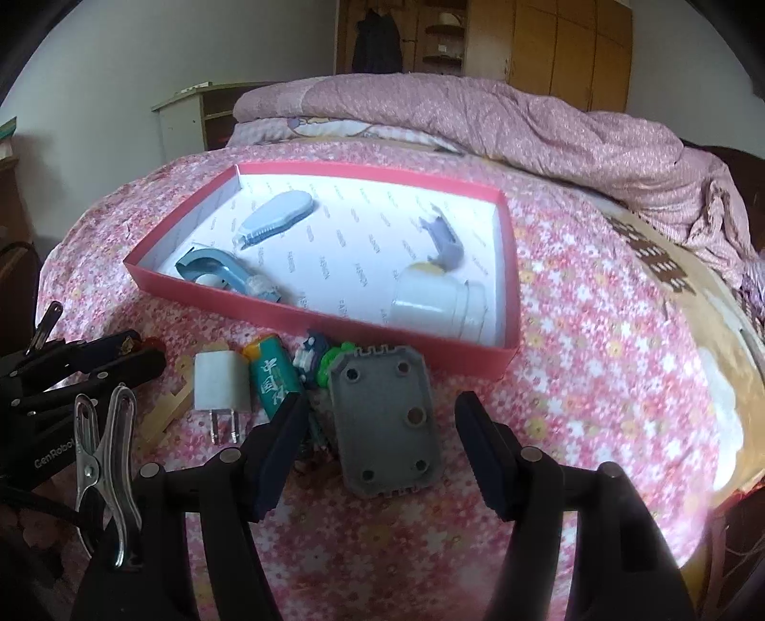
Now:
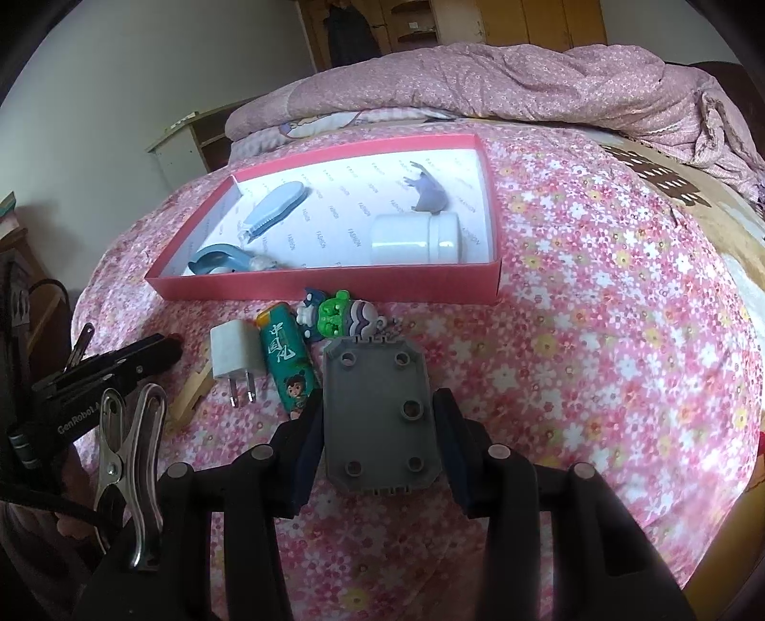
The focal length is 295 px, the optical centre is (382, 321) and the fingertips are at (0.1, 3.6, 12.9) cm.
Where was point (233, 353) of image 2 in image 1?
[221, 389]
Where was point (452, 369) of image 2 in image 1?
[449, 440]
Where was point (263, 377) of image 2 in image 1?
[248, 414]
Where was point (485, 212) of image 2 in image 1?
[497, 278]
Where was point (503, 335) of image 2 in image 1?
[501, 414]
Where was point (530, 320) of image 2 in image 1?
[527, 401]
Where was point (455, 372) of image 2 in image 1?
[453, 443]
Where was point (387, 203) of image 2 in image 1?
[399, 243]
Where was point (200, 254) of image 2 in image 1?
[191, 255]
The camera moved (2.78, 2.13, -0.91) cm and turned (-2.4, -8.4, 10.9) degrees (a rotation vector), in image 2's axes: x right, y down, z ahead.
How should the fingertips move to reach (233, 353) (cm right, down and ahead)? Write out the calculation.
In image 1: (221, 389)
Lens distortion: significant, but it mostly cancels in the depth
Corrected for the turn = (221, 389) rotated by (2.4, 8.4, -10.9) degrees = (287, 396)
Parallax in x = 287 - 233 = 54 px
Pixels from centre = 287 - 382 = -95 px
Depth = (focal length · move right - pixels from centre · move ahead) / parallax = (295 · 2.78 - (-95) · (-0.91)) / 54 = (820.1 - 86.45) / 54 = 733.65 / 54 = 13.6 cm
Right of the camera ≈ -7.6 cm
Down from the camera ≈ 1.7 cm
Offset = (right, down, depth) - fingertips = (-7.6, 1.7, 13.6) - (0.1, 3.6, 12.9) = (-7.7, -1.9, 0.7) cm
If I closed now, would that point be between the fingertips? no
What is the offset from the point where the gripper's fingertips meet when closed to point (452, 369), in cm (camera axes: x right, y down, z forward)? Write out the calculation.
In image 1: (449, 440)
Lens distortion: too large to triangulate
Depth by eye ≈ 13.5 cm
Right of the camera = (x - centre x) · depth / focal length = (452 - 382) · 13.5 / 295 = 3.2 cm
Down from the camera = (y - centre y) · depth / focal length = (369 - 321) · 13.5 / 295 = 2.2 cm
Offset = (right, down, depth) - fingertips = (3.2, 2.2, 13.5) - (0.1, 3.6, 12.9) = (3.1, -1.4, 0.6) cm
If I closed now, would that point be between the fingertips? maybe
